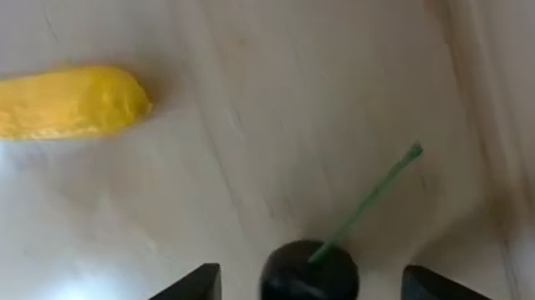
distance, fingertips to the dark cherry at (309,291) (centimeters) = 0.7
